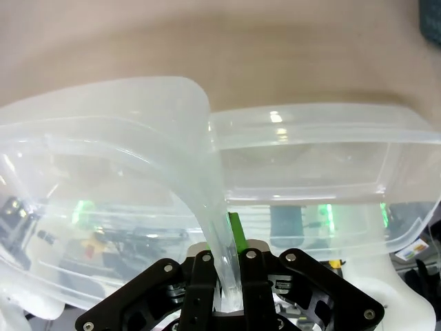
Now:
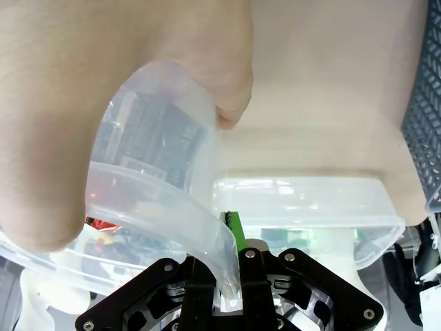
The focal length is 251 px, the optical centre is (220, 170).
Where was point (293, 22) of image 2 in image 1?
out of view
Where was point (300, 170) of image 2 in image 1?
[308, 95]
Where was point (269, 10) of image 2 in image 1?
out of view
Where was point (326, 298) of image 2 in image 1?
on the gripper
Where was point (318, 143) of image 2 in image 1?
[324, 46]
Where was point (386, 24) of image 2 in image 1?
out of view
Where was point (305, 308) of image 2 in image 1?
on the gripper
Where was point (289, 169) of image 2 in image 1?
[292, 93]
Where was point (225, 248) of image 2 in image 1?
moved
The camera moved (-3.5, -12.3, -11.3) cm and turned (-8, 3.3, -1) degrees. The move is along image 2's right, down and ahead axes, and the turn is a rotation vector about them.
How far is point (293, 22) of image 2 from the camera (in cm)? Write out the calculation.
In image 1: out of view, so can't triangulate
Depth ≈ 20.8 cm
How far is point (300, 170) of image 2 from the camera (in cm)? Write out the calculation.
In image 1: (308, 95)
Lens distortion: too large to triangulate
Depth ≈ 37.2 cm
